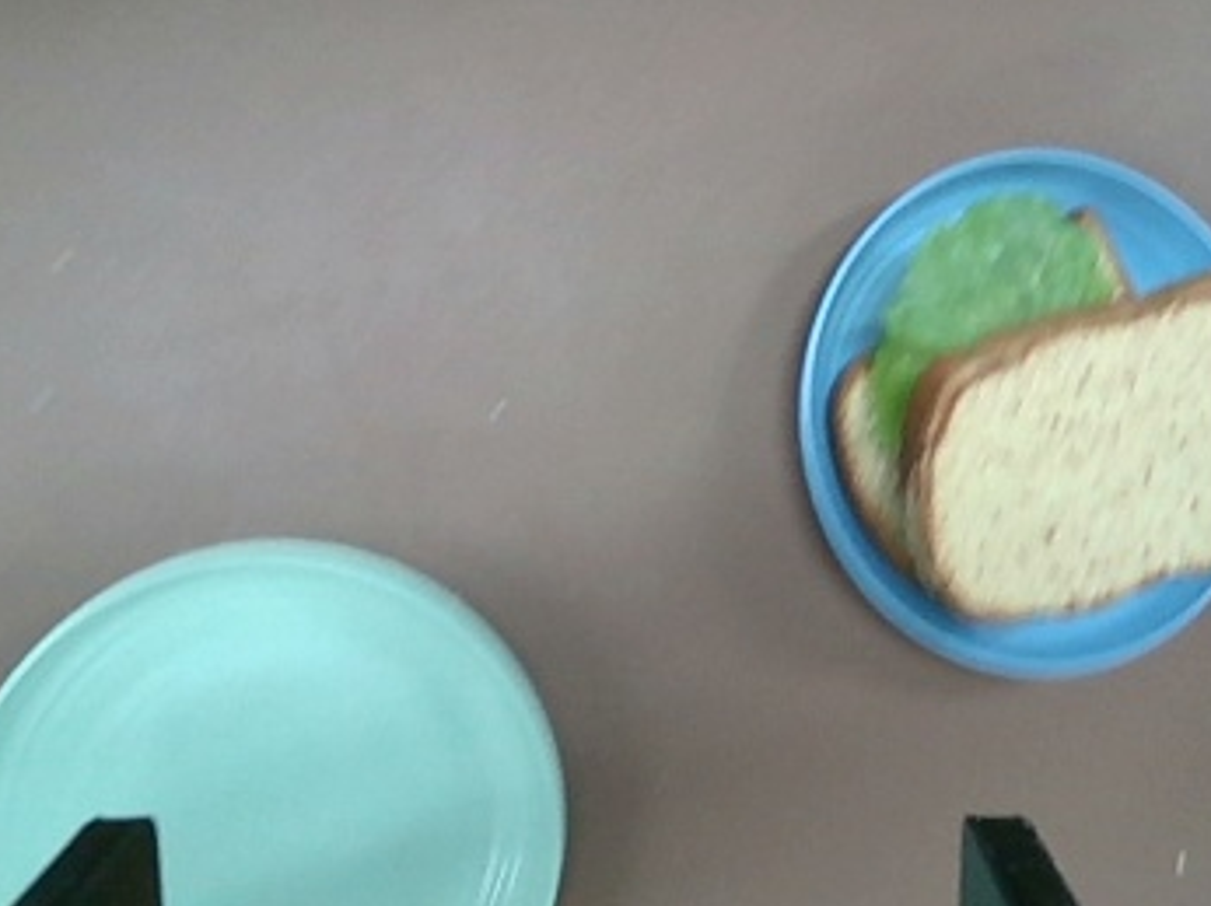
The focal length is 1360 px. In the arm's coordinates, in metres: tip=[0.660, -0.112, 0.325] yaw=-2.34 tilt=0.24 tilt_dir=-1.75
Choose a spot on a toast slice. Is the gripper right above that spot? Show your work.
Toast slice: at (1086, 449)
Where the gripper would land: (446, 545)
Offset right in the image ≈ 0.221 m
Offset up in the image ≈ 0.032 m
Image right, in the arm's axes = (cos(yaw), sin(yaw)) = (cos(-2.34), sin(-2.34)) = (-0.696, -0.718)
Image up, in the arm's axes = (-sin(yaw), cos(yaw)) = (0.718, -0.696)
Move = offset right × image right + offset up × image up = 0.221 × (-0.696, -0.718) + 0.032 × (0.718, -0.696) = (-0.131, -0.181) m
Goal = tip + move = (0.660, -0.112) + (-0.131, -0.181) = (0.529, -0.293) m
Length of the move = √((-0.131)² + (-0.181)²) = 0.223 m
Lined up (within 0.02 m)? 0.223 ≥ 0.02, so no
